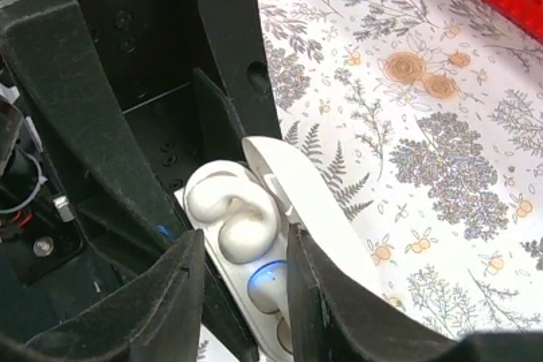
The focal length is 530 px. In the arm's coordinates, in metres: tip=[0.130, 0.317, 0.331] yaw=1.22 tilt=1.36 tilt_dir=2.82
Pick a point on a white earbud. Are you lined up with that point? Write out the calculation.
White earbud: at (230, 198)
Going straight down, the gripper lands at: (245, 242)
Gap right in the image ~ -0.004 m
Gap up in the image ~ 0.013 m
Image right, in the arm's axes = (cos(yaw), sin(yaw)) = (cos(1.22), sin(1.22)) = (0.344, 0.939)
Image up, in the arm's axes = (-sin(yaw), cos(yaw)) = (-0.939, 0.344)
Move = gap right * image right + gap up * image up = -0.004 * (0.344, 0.939) + 0.013 * (-0.939, 0.344) = (-0.014, 0.001) m
New position = tip + move = (0.130, 0.317) + (-0.014, 0.001) = (0.116, 0.318) m
Length of the move = sqrt((-0.014)**2 + 0.001**2) = 0.014 m
Lined up (within 0.02 m)? 0.014 < 0.02, so yes
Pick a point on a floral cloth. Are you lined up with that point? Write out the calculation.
Floral cloth: at (508, 195)
Going straight down, the gripper lands at: (245, 242)
Gap right in the image ~ 0.190 m
Gap up in the image ~ 0.147 m
Image right, in the arm's axes = (cos(yaw), sin(yaw)) = (cos(1.22), sin(1.22)) = (0.344, 0.939)
Image up, in the arm's axes = (-sin(yaw), cos(yaw)) = (-0.939, 0.344)
Move = gap right * image right + gap up * image up = 0.190 * (0.344, 0.939) + 0.147 * (-0.939, 0.344) = (-0.073, 0.229) m
New position = tip + move = (0.130, 0.317) + (-0.073, 0.229) = (0.057, 0.546) m
Length of the move = sqrt((-0.073)**2 + 0.229**2) = 0.240 m
Lined up (within 0.02 m)? 0.240 >= 0.02, so no
